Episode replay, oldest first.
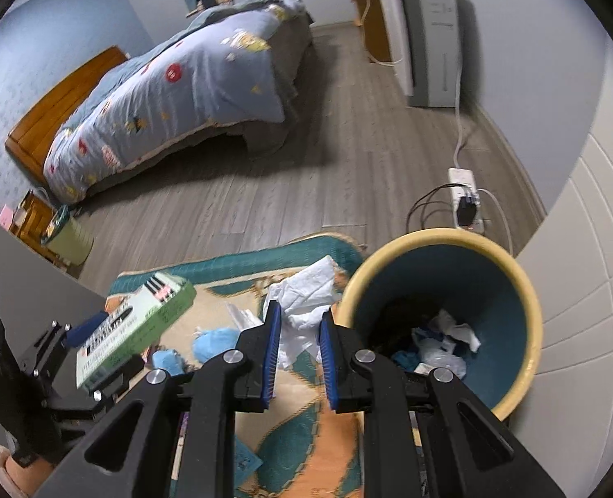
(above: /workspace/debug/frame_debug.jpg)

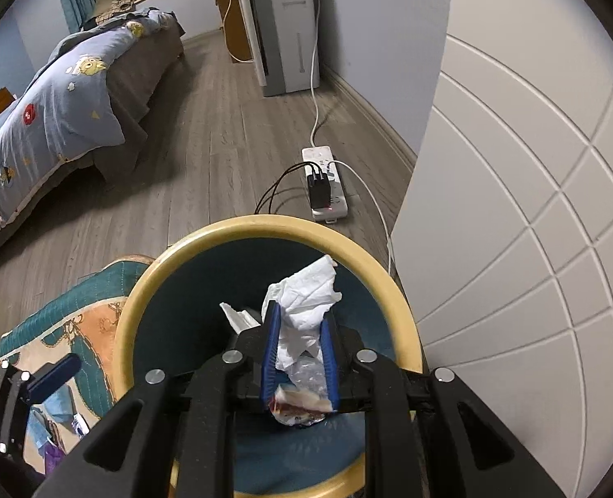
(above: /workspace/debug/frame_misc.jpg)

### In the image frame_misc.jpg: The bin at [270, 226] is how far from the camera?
22.1cm.

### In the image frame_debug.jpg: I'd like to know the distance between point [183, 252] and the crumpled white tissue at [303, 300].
75.6cm.

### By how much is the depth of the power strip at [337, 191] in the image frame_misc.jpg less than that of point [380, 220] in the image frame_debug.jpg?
10.0cm.

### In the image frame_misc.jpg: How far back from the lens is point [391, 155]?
62.1cm.

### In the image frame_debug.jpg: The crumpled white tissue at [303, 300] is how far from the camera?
14.0cm.

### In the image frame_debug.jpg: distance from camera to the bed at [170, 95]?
69.0cm.

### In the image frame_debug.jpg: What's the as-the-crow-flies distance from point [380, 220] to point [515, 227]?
40.2cm.

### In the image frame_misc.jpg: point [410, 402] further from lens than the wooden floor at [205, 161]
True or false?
False.

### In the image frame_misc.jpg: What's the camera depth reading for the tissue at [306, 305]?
10.6cm.

